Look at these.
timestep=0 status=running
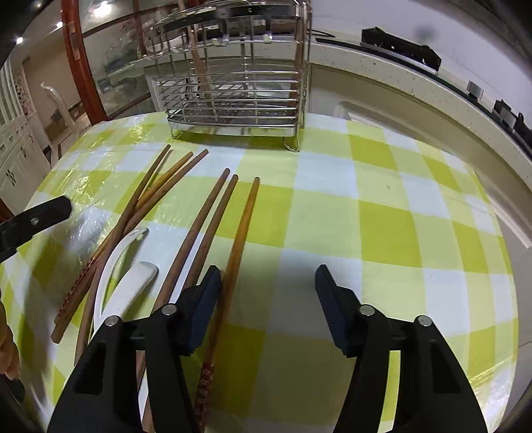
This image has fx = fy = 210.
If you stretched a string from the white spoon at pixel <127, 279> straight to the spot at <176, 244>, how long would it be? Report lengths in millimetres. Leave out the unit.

46

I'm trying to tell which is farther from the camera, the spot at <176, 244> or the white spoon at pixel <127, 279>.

spot at <176, 244>

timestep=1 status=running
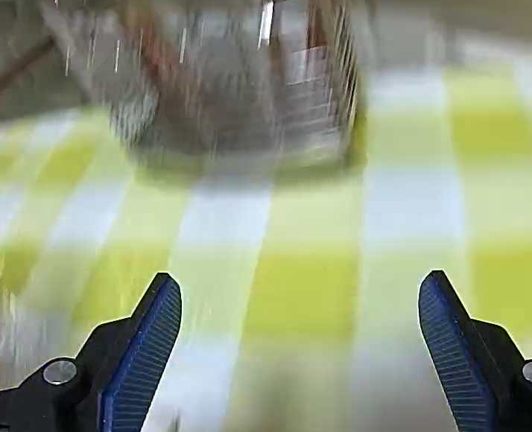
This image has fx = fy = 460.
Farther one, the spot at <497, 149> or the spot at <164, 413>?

spot at <497, 149>

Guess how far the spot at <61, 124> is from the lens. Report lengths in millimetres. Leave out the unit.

430

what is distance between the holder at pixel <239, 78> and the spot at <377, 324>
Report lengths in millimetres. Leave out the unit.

142

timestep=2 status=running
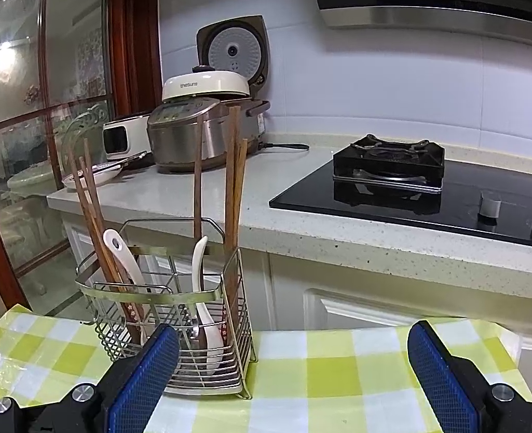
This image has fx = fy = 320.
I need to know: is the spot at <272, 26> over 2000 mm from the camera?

no

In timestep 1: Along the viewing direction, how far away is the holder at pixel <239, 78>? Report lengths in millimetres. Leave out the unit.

231

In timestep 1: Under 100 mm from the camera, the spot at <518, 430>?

yes

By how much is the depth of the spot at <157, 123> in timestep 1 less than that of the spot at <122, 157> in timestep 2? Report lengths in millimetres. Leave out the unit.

658

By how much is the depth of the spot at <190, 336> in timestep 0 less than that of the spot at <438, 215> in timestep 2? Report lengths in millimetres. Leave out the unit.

355

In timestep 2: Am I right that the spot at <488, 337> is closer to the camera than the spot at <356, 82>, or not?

yes

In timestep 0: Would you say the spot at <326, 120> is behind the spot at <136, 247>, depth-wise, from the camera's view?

yes

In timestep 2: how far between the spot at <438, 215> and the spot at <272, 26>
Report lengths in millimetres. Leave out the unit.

818

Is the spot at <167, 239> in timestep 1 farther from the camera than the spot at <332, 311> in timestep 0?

yes

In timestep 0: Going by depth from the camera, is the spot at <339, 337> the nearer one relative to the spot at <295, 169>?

yes

